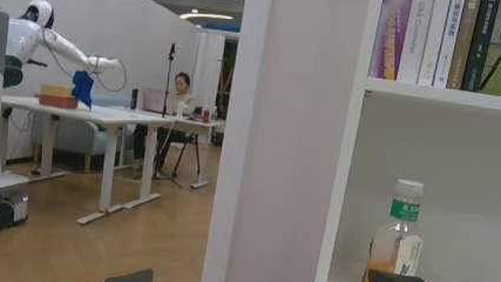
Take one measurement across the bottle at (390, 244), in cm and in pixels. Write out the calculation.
True size ≈ 7.1 cm
Edges: (372, 240), (420, 251)
Apparent size = √((420 - 372)² + (251 - 240)²) = 49 px
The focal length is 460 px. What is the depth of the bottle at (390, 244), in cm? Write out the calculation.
Distance = focal length × true size / apparent size = 460 × 7.1 / 49 = 66.7 cm
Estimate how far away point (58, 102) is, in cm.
329.9
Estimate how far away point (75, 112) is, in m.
3.17
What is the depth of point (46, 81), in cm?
443.3
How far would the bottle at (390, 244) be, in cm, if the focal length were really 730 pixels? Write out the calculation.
Distance = focal length × true size / apparent size = 730 × 7.1 / 49 = 105.8 cm
